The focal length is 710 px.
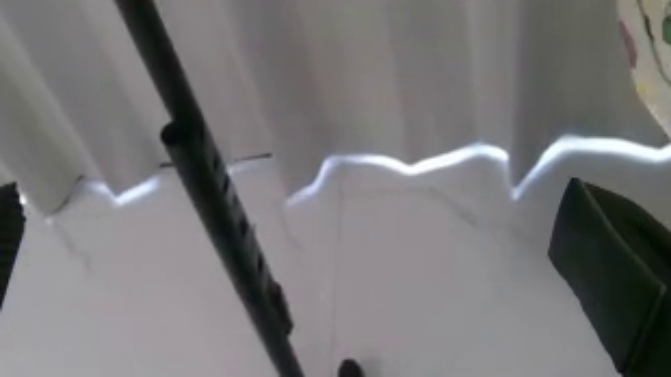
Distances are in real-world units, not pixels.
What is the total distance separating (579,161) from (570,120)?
8.0 centimetres

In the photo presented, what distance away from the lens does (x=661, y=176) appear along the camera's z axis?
1.288 m

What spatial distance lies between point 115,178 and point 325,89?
0.485m

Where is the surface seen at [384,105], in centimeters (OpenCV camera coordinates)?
(8.5, -15.3, 134.5)

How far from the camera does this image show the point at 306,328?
1.203 metres

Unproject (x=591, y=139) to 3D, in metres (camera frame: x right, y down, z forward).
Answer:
(0.460, -0.086, 1.367)

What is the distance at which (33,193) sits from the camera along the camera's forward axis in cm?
138.6

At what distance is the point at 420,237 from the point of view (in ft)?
4.227

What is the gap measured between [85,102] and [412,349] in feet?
2.432

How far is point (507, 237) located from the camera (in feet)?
4.138

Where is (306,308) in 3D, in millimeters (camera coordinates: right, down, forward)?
(-54, 211, 1225)

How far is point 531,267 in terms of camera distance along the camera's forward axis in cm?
121.7

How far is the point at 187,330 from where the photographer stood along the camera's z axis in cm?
122.4

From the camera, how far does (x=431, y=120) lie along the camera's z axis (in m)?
1.371

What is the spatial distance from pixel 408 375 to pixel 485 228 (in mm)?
310

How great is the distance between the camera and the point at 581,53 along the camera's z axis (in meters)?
1.235

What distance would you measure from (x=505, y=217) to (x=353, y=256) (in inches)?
10.72

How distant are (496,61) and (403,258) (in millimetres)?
366
